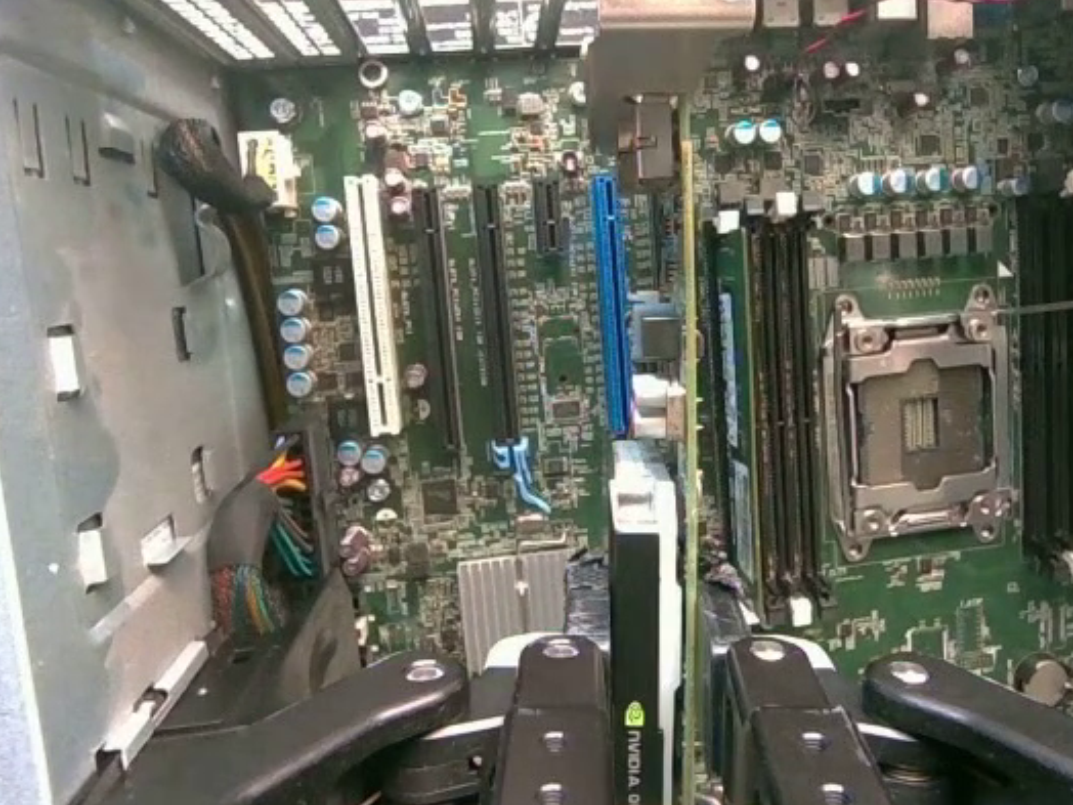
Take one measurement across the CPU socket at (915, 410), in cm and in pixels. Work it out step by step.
Physical size ~ 8.3 cm
Edges: (910, 316), (923, 531)
Apparent size = sqrt((923 - 910)**2 + (531 - 316)**2) = 215 px
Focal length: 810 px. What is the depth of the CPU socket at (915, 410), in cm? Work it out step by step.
Distance from the camera = focal length * physical size / apparent size = 810 * 8.3 / 215 = 31.3 cm
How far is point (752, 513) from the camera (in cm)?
27.3
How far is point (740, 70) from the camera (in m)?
0.284
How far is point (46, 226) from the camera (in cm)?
15.4
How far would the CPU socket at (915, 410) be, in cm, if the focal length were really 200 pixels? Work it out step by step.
Distance from the camera = focal length * physical size / apparent size = 200 * 8.3 / 215 = 7.7 cm
